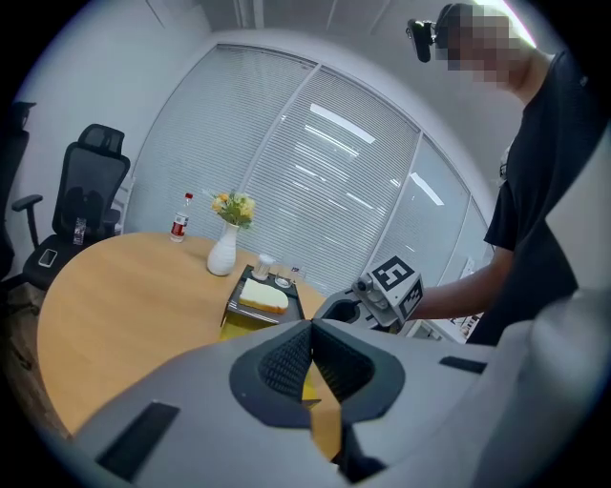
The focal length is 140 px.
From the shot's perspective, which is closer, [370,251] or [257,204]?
[257,204]

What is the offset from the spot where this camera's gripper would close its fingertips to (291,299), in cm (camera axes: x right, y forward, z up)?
(-5.8, 34.9, -13.1)

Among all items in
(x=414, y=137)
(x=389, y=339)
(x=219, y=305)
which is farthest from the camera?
(x=414, y=137)

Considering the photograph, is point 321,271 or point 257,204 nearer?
point 257,204

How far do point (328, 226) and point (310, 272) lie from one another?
370 millimetres

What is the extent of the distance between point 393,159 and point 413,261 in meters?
0.948

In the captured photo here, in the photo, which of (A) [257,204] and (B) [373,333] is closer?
(B) [373,333]

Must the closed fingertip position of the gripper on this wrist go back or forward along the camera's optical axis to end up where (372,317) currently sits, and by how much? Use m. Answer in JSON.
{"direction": "forward", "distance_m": 0.082}

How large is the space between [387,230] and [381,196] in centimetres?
27.3

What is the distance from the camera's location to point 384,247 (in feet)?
3.664

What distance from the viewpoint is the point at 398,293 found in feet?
0.567

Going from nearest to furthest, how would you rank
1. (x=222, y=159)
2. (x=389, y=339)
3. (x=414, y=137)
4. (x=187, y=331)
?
(x=389, y=339)
(x=187, y=331)
(x=222, y=159)
(x=414, y=137)

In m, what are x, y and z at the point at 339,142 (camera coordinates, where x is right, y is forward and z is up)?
(0.242, 0.925, 0.759)

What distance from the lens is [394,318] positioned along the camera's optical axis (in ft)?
0.573

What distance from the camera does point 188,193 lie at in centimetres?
52.5

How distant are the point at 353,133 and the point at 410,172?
0.587 meters

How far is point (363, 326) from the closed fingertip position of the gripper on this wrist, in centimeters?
12.6

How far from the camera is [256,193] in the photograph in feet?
3.035

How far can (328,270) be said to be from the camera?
3.594ft

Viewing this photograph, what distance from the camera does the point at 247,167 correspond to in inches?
34.75

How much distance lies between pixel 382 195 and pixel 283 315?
1.107 meters

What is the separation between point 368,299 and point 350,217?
0.901 metres

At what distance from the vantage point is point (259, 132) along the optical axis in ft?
2.762

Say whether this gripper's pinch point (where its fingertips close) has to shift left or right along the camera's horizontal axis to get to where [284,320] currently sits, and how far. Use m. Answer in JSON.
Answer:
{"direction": "left", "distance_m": 0.066}

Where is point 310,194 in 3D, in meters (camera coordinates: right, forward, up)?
(0.028, 0.975, 0.347)

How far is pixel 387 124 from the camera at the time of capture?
931 millimetres

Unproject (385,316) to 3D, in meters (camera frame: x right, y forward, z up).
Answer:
(0.115, 0.183, -0.107)
